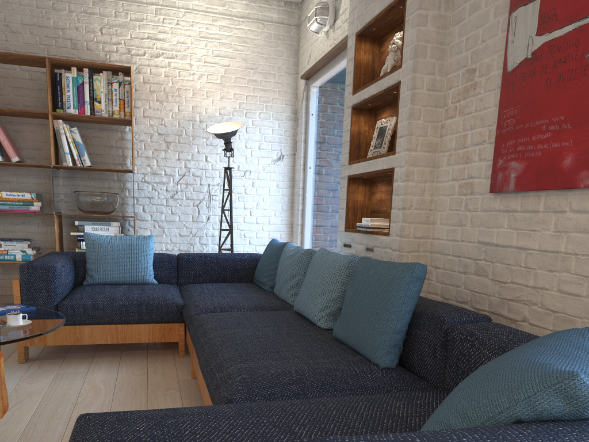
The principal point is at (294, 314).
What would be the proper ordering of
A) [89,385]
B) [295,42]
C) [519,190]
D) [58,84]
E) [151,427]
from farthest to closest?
1. [295,42]
2. [58,84]
3. [89,385]
4. [519,190]
5. [151,427]

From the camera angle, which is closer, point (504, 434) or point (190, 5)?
point (504, 434)

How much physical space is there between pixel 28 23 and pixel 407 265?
14.2 ft

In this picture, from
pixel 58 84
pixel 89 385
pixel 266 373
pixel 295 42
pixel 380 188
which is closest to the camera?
pixel 266 373

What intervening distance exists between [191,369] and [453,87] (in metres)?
2.12

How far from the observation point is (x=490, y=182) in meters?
2.24

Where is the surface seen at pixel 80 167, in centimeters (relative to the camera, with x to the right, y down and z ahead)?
(-184, -127, 433)

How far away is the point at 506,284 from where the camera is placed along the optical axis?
2.14 meters

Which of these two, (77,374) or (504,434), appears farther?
(77,374)

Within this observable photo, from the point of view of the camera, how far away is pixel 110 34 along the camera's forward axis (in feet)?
14.9

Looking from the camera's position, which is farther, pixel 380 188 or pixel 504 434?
pixel 380 188

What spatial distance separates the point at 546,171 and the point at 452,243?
68 centimetres

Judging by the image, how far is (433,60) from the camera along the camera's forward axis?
8.31 feet

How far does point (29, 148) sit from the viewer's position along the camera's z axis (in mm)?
4530

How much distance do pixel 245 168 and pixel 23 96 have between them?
2059 mm

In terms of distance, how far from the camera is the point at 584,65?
1.71m

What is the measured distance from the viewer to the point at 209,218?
508 cm

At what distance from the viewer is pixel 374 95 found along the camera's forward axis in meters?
2.96

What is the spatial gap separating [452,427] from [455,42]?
2180mm

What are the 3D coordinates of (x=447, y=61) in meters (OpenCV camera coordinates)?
(0.77, -1.28, 2.53)

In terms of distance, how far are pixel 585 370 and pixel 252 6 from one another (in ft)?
16.3

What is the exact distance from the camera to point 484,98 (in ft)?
7.43

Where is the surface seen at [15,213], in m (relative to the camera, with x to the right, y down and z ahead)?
(-2.56, -0.92, 4.60)
